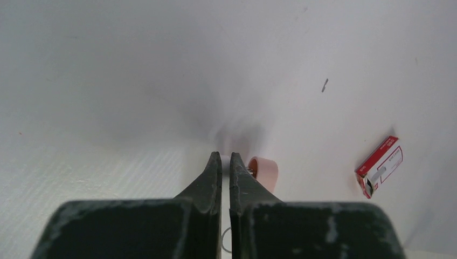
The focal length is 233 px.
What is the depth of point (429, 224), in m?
0.429
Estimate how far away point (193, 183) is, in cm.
9.5
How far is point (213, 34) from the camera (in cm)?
14.5
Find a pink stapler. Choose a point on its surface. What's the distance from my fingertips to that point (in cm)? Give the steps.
Where the fingertips would meet: at (226, 158), depth ≈ 14.9 cm
Pink stapler: at (265, 171), depth ≈ 15.9 cm
Forward = object depth − fingertip depth = 15.9 − 14.9 = 1.0 cm
Right of the fingertips ≈ 2.6 cm
Down from the fingertips ≈ 1.0 cm
Distance = √(forward² + right² + down²) = √(1.0² + 2.6² + 1.0²) = 3.0 cm
